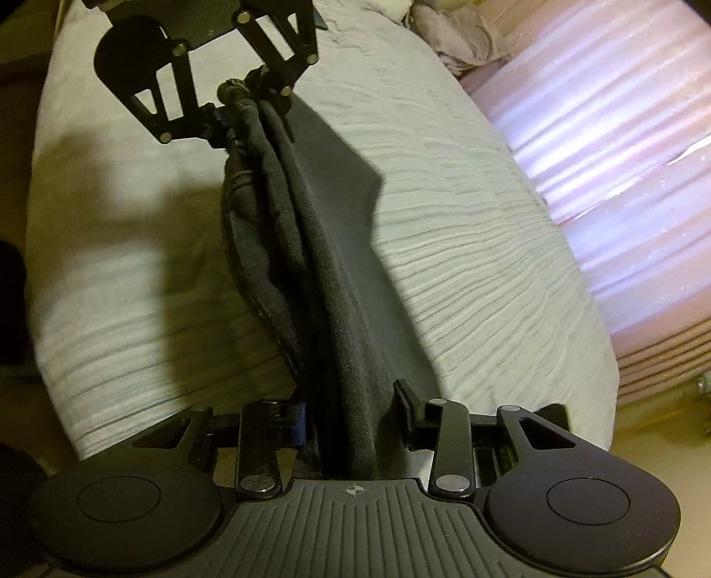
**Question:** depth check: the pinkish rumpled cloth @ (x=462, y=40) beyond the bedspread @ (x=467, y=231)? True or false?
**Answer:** true

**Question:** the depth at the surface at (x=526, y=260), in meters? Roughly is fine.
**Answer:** Roughly 0.84 meters.

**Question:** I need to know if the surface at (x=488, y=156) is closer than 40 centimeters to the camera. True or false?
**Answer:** false

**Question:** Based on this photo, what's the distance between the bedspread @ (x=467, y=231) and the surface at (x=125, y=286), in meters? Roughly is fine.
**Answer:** roughly 0.64 meters

